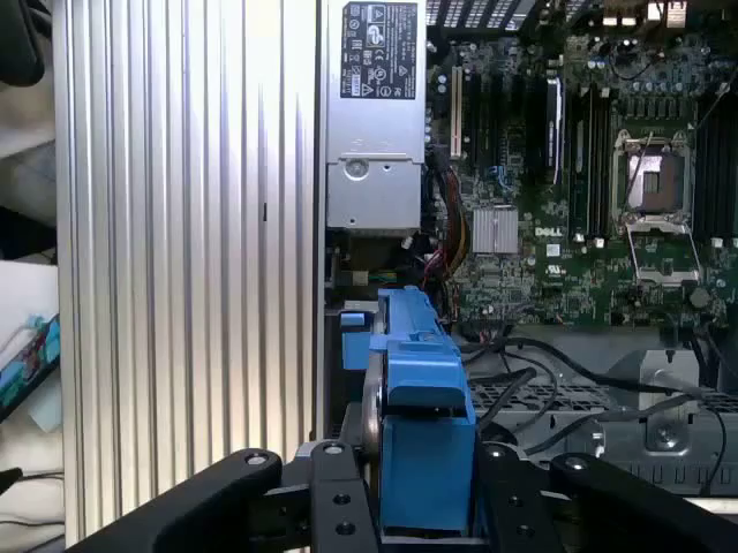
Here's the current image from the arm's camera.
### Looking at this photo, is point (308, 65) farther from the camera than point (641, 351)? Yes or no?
Yes

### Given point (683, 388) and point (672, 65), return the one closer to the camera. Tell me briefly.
Between point (672, 65) and point (683, 388), the nearer to the camera turns out to be point (683, 388).

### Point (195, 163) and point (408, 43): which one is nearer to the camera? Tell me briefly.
Of the two, point (195, 163) and point (408, 43), the one nearest the camera is point (408, 43).

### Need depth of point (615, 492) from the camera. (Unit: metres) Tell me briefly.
Measured from the camera, point (615, 492) is 0.092 metres away.

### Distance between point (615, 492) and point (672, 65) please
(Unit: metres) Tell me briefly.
The distance from point (615, 492) to point (672, 65) is 0.503 metres.

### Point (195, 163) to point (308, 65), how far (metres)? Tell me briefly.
The vector from point (195, 163) to point (308, 65) has a length of 0.153 metres.

